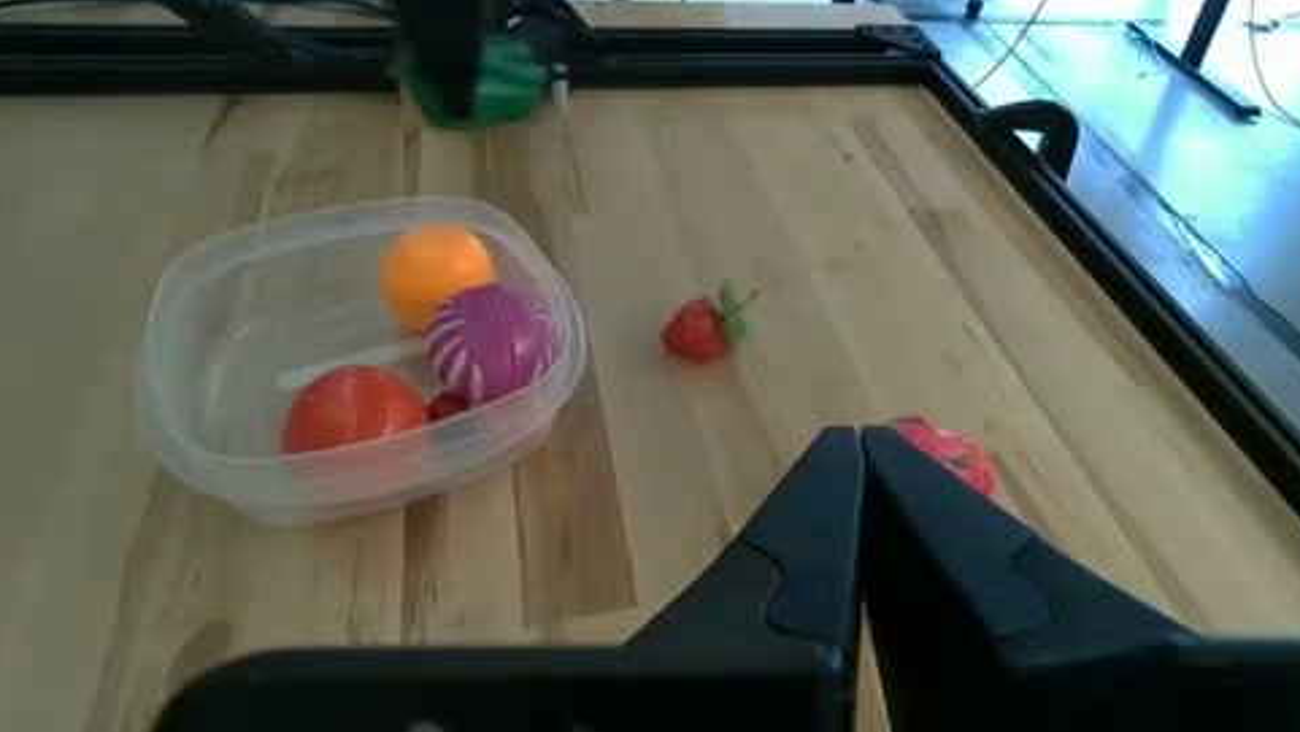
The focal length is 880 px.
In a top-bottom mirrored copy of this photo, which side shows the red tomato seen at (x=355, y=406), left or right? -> left
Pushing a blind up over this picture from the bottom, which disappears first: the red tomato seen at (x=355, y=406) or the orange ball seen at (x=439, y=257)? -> the red tomato
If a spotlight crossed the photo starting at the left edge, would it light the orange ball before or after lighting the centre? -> before
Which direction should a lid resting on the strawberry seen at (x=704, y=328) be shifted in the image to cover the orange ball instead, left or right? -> left
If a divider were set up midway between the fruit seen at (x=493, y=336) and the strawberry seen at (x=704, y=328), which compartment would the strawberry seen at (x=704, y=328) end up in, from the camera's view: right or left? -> right
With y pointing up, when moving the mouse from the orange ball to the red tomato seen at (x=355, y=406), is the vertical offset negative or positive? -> negative
